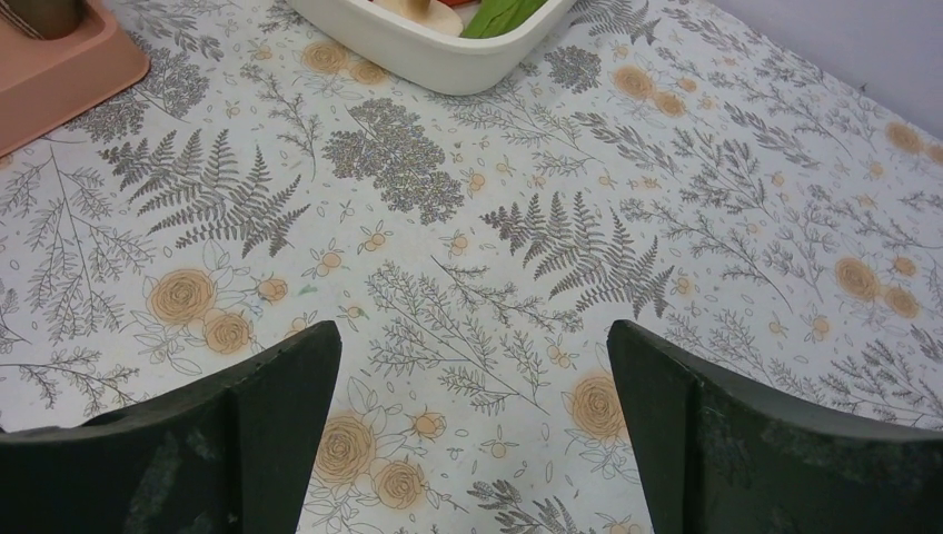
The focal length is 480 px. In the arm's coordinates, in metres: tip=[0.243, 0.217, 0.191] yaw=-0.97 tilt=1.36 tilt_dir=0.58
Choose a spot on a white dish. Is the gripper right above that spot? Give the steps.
White dish: at (456, 66)
Going straight down, the gripper lands at: (442, 429)
Offset right in the image: about -0.002 m
Offset up in the image: about 0.256 m
Image right, in the arm's axes = (cos(yaw), sin(yaw)) = (cos(-0.97), sin(-0.97)) = (0.565, -0.825)
Image up, in the arm's axes = (-sin(yaw), cos(yaw)) = (0.825, 0.565)
Move = offset right * image right + offset up * image up = -0.002 * (0.565, -0.825) + 0.256 * (0.825, 0.565) = (0.210, 0.146) m
New position = tip + move = (0.243, 0.217) + (0.210, 0.146) = (0.453, 0.363) m
Distance to move = sqrt(0.210^2 + 0.146^2) = 0.256 m
Lined up (within 0.02 m)? 0.256 >= 0.02, so no
